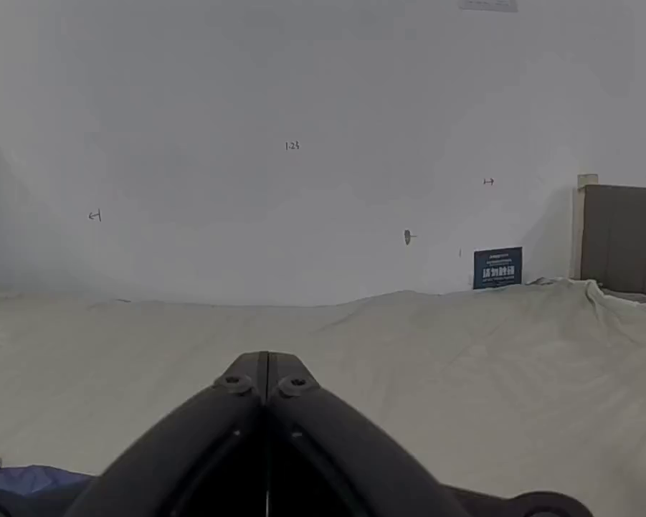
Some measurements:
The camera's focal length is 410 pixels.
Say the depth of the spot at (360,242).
Maybe 122.2 centimetres.
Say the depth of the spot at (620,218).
Maybe 95.6 centimetres.
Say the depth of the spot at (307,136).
Maybe 114.8 centimetres.
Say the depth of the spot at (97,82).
Maybe 106.8 centimetres.
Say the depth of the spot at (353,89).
Maybe 112.5 centimetres.
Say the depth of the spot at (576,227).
Maybe 118.7 centimetres.
